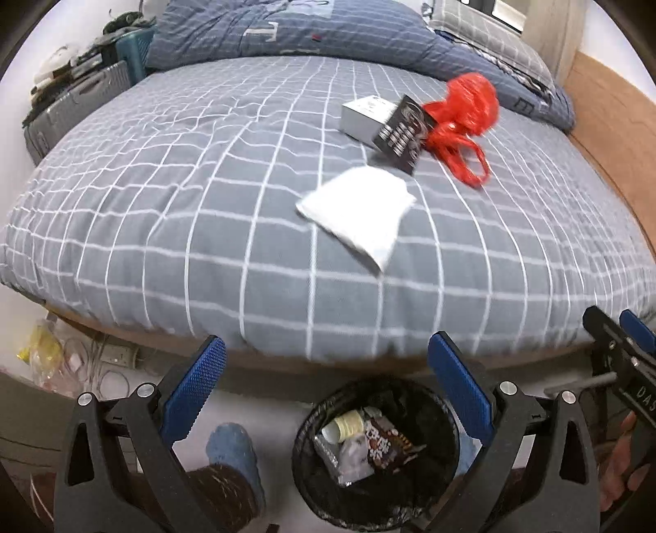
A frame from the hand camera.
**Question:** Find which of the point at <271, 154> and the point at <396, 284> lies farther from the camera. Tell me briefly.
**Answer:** The point at <271, 154>.

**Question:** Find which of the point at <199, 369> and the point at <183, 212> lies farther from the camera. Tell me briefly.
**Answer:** The point at <183, 212>.

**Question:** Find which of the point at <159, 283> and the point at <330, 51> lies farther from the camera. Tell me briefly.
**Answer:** The point at <330, 51>.

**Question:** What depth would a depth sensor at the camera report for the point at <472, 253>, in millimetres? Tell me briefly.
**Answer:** Approximately 186 mm.

